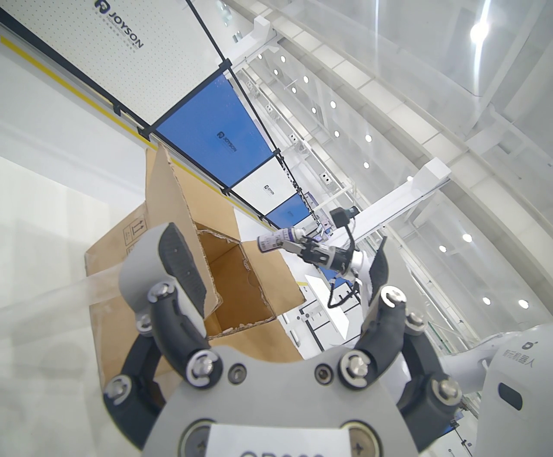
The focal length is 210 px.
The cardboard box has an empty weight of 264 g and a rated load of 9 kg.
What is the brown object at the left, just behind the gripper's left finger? It is an open cardboard box.
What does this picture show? It shows a robot gripper in front of an open cardboard box, with a second robot arm holding a small container in a bright industrial space.
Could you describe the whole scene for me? A grey robotic gripper with two dark-jointed fingers is in the foreground, with an open brown cardboard box just beyond it. Another robot arm holds a small cylindrical container near the box. Behind them are white and blue partition panels in a bright indoor space with a high, lit ceiling.
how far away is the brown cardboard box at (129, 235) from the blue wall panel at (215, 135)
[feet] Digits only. 8.1
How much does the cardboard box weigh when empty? The cardboard box weighs 264 g when empty.
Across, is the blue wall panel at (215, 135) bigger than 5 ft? No.
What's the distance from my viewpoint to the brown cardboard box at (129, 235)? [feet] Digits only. 1.0
